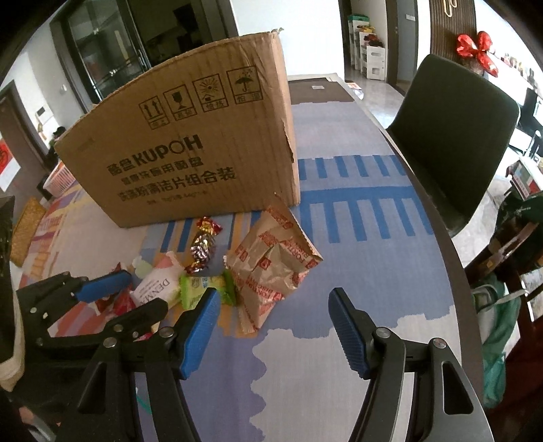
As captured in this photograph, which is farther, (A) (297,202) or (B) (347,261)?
(A) (297,202)

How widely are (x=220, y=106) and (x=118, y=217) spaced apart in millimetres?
191

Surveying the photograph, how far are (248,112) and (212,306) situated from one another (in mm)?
113

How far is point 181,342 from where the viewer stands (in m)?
0.070

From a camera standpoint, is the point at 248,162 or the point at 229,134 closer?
the point at 229,134

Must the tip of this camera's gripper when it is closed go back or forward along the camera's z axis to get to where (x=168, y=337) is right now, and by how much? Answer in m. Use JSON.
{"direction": "back", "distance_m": 0.059}

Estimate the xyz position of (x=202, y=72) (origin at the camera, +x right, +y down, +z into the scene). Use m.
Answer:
(-0.040, -0.090, 0.086)

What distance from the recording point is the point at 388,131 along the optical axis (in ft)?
1.957

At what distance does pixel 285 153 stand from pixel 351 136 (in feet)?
0.540

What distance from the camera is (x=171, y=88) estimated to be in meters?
0.091

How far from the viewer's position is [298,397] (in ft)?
0.357

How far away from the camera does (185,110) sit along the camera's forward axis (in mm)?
106

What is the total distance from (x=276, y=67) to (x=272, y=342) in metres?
0.174

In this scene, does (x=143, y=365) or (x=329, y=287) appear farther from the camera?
(x=329, y=287)

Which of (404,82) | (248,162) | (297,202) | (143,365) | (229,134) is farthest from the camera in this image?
(404,82)

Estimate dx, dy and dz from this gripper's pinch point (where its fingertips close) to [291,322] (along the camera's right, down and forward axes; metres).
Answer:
(0.011, 0.027, 0.011)

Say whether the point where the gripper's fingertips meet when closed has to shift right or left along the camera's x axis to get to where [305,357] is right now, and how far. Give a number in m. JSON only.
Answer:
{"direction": "right", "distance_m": 0.020}

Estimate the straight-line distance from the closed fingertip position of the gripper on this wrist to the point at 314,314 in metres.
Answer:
0.036

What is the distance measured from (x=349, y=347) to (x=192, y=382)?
12.2cm

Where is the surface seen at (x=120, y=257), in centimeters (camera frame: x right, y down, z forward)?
(-18.6, 2.8, 20.2)

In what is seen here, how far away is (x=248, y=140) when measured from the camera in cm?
12.9

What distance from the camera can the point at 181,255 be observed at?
0.187 m

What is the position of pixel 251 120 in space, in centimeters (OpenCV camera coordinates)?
(-1.4, -7.0, 11.6)

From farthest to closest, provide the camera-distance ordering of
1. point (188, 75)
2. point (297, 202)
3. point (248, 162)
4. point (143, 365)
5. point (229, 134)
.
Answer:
point (297, 202), point (248, 162), point (229, 134), point (188, 75), point (143, 365)

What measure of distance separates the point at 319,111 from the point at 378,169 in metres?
0.170

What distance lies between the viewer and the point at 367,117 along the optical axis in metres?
0.277

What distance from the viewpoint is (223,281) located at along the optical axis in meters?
0.152
